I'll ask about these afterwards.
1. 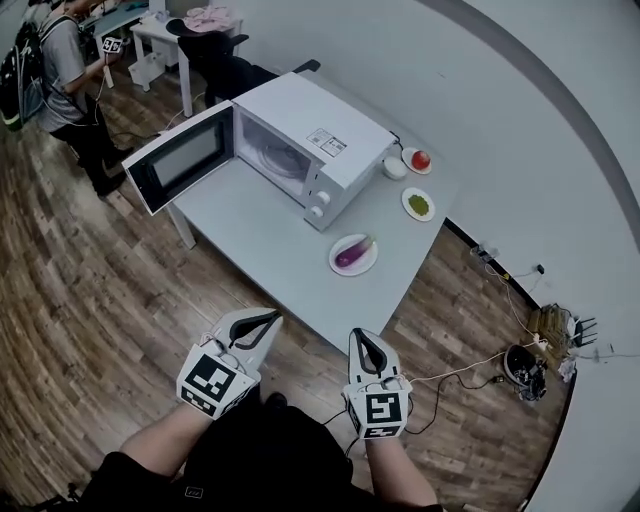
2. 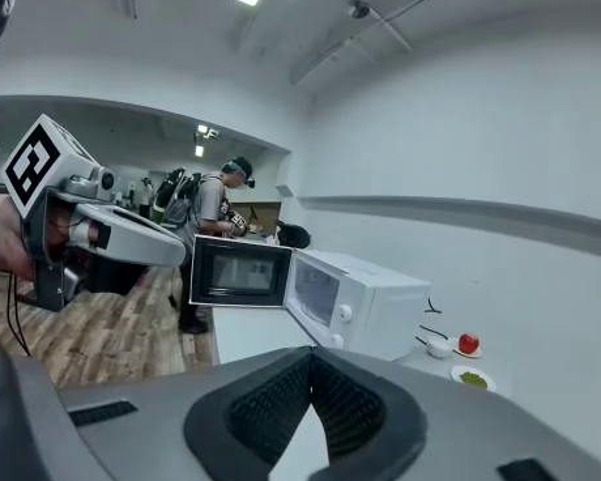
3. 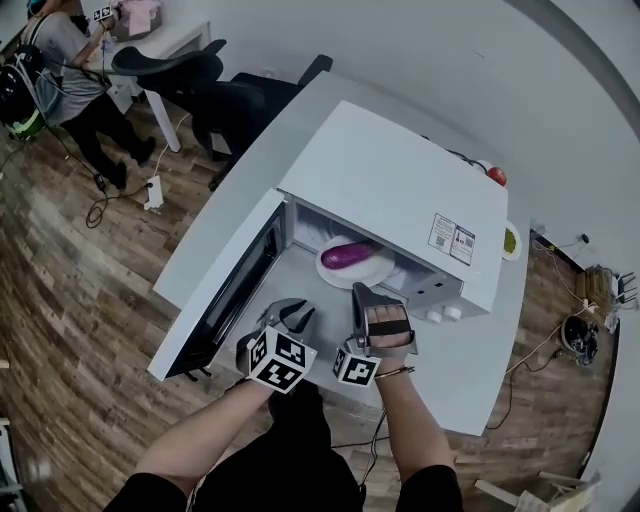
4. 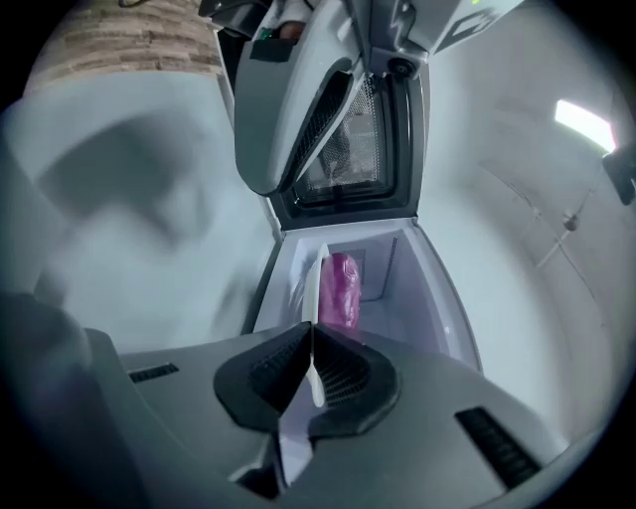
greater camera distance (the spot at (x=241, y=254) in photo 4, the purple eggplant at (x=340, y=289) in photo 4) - The spot at (x=241, y=254) in photo 4.
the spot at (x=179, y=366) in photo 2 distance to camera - 1.15 meters.
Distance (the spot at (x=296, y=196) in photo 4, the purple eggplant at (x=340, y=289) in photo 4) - 0.17 meters.
